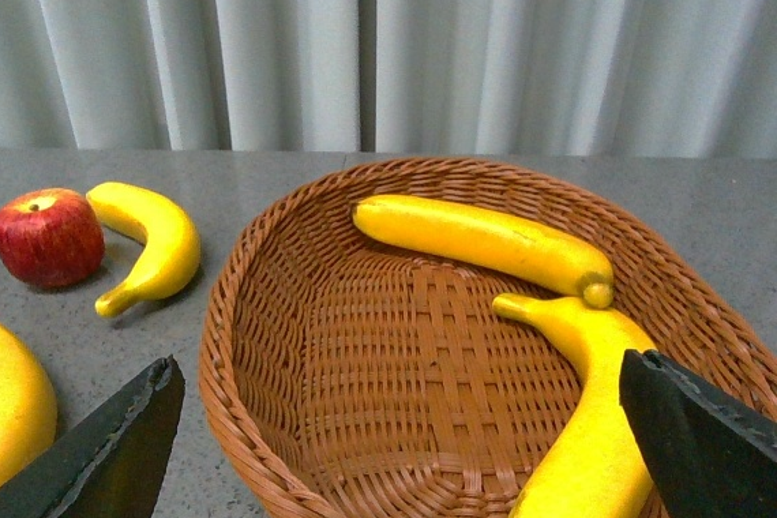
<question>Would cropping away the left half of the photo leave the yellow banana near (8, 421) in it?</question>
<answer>No.</answer>
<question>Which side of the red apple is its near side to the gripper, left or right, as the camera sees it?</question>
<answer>Right.</answer>
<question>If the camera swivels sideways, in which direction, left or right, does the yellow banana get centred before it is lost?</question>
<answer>Left.</answer>
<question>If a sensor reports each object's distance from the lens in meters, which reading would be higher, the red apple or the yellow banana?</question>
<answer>The red apple.</answer>
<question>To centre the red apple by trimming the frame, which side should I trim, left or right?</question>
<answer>Right.</answer>
